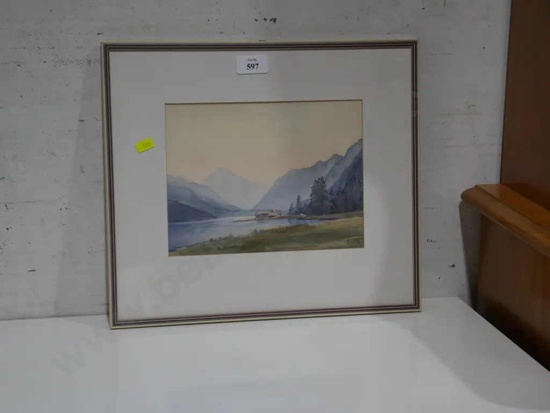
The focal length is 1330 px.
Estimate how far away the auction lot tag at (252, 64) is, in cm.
162.0
